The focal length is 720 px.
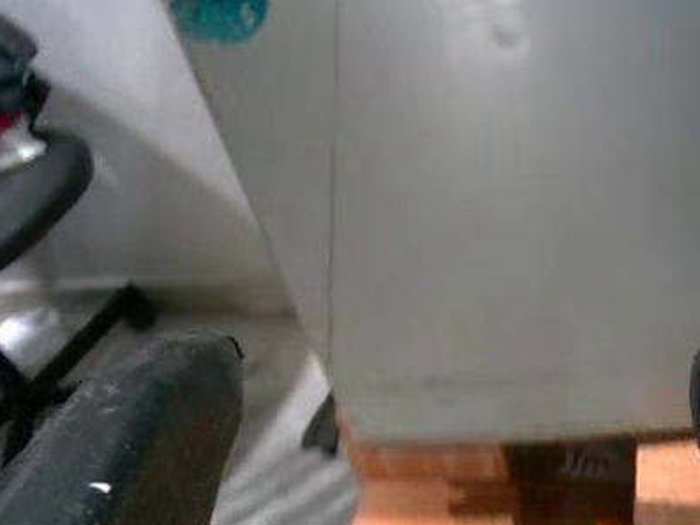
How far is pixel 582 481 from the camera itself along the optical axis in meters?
0.894

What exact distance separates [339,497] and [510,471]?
0.921 feet

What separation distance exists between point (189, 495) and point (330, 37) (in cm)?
46.8

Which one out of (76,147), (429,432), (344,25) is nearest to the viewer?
(344,25)

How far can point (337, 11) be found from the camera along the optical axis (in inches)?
19.52

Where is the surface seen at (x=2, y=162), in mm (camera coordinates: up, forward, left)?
(136, 1061, 482)

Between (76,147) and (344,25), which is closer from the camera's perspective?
(344,25)

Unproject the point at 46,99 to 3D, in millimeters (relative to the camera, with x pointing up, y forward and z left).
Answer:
(255, 1202, 476)

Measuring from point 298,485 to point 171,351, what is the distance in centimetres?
106.5

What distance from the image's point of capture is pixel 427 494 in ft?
2.892

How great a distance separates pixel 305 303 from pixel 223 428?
24.36 inches

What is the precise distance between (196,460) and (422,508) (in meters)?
0.844

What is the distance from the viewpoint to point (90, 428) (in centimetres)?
7.0

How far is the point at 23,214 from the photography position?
0.953 metres

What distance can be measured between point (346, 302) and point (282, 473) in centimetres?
53.8

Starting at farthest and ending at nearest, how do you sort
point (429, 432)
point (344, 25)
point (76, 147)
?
point (76, 147) > point (429, 432) > point (344, 25)

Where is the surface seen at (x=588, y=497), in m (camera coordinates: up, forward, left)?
(-0.305, 0.874, -0.307)

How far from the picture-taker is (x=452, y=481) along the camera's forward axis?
88.2 cm

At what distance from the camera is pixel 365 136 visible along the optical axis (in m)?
0.563

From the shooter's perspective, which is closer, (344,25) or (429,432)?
(344,25)

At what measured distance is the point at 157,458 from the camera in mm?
71

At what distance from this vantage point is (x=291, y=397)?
1.264 meters
